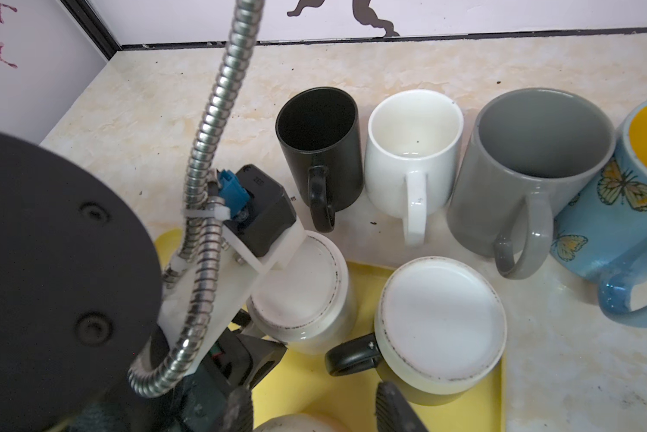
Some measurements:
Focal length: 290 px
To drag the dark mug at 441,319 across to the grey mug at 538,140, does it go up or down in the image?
Up.
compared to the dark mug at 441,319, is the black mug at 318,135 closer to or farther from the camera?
Farther.
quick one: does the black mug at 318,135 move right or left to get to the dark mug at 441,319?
Right.
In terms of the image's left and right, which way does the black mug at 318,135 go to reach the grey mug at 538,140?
Right.
